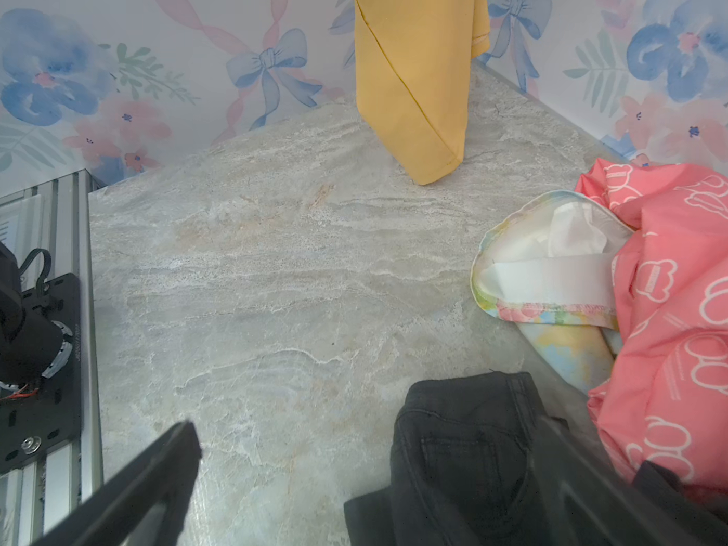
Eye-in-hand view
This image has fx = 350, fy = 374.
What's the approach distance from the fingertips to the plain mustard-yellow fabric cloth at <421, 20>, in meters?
Around 0.343 m.

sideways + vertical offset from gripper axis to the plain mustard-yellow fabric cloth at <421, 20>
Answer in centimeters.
Right by 6.0 cm, up by 11.6 cm.

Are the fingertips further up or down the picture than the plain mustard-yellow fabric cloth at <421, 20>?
Down.

